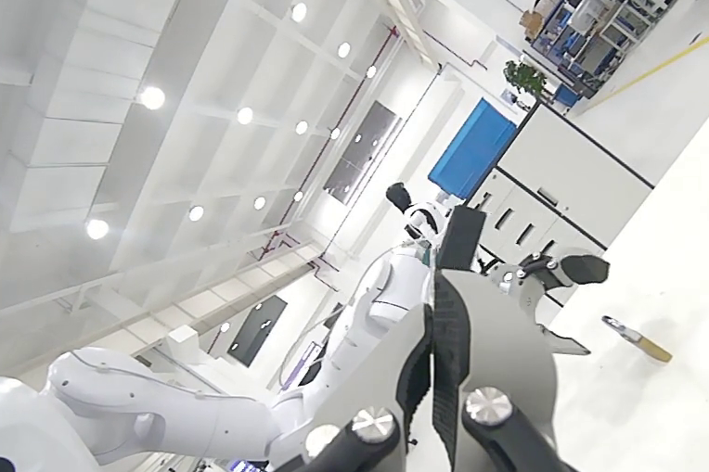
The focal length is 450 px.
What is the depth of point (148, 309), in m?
4.915
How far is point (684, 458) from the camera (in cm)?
31.4
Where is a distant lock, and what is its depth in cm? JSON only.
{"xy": [638, 337], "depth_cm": 39.5}
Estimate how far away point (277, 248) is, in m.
6.126
